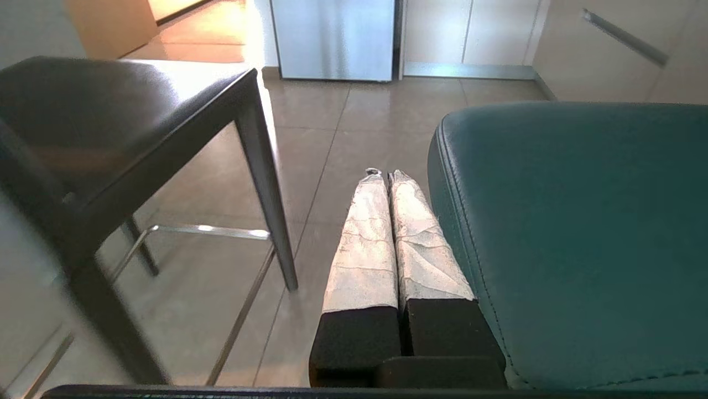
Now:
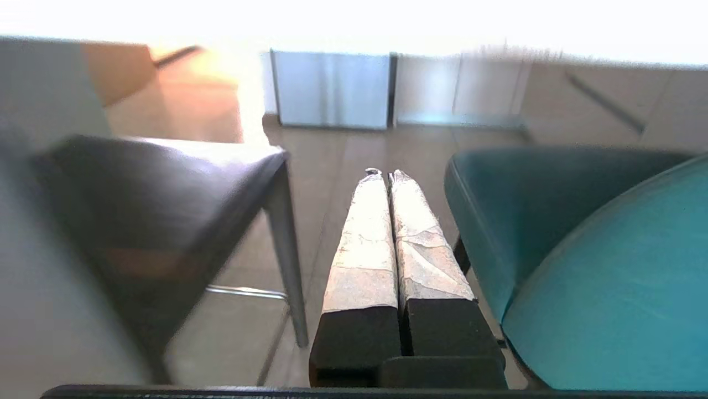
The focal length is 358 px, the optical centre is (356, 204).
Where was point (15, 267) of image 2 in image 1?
out of view
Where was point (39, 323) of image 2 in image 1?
out of view
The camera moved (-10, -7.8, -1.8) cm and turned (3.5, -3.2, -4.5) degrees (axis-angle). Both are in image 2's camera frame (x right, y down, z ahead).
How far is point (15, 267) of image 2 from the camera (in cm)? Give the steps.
Same point in image 1: out of view, so can't triangulate
Estimated depth ≈ 23.2 cm
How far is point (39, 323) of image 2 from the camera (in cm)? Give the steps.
Same point in image 1: out of view, so can't triangulate
Estimated depth ≈ 27.0 cm
